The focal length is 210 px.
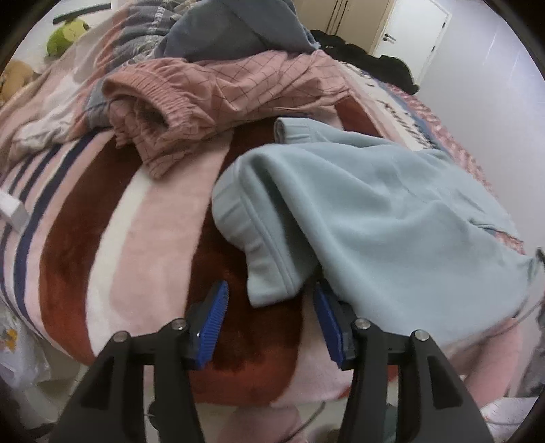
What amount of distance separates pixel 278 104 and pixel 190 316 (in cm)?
21.5

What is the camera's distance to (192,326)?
0.08 metres

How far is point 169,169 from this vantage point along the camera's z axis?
16.2 centimetres

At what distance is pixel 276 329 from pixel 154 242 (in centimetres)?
9.9

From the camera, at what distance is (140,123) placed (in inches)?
5.10

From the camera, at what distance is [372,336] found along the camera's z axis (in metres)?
0.07

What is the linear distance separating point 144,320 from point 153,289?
2.2 centimetres

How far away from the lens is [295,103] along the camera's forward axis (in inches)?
8.09

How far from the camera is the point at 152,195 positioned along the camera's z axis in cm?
14.6

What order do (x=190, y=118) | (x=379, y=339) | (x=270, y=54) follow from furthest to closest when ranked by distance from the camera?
(x=270, y=54) > (x=190, y=118) > (x=379, y=339)

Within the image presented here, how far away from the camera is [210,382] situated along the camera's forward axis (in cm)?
9.8

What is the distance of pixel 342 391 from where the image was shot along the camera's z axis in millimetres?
106

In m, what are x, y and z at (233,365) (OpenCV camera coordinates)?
(-0.022, 0.082, 0.106)

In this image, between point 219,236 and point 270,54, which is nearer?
point 219,236

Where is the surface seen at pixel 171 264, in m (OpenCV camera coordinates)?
(-0.065, 0.022, 0.125)

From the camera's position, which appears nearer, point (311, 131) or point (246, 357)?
point (246, 357)

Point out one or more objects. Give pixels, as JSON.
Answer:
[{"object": "grey garment", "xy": [238, 31]}, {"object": "green plush toy", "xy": [67, 35]}, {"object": "pants", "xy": [374, 211]}]

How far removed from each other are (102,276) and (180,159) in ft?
0.39
